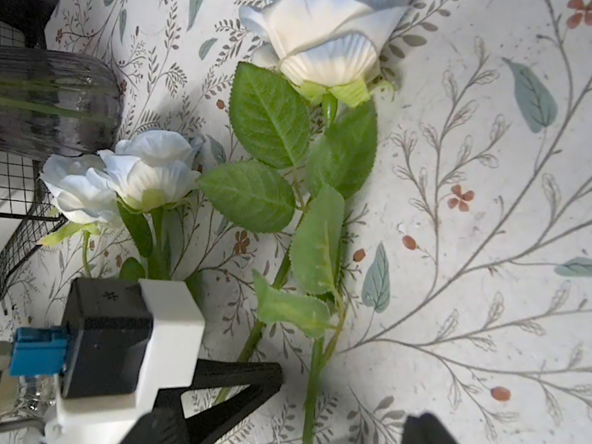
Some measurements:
> whether point (54, 128) is farther from the viewer than point (328, 137)
Yep.
> how far is it point (18, 283) to point (139, 185)
37.3 cm.
> farther from camera: point (139, 185) than point (551, 292)?
Yep.
> How distant is point (228, 195) from point (54, 128)?
23.9 cm.
> Camera-to-point (228, 195) range?
24.5 cm.
> Please identify which of point (18, 283) and point (245, 54) is nearest the camera.
Point (245, 54).
> Find the real distance, not the image one, between point (245, 54) and point (328, 137).
11.5 cm.
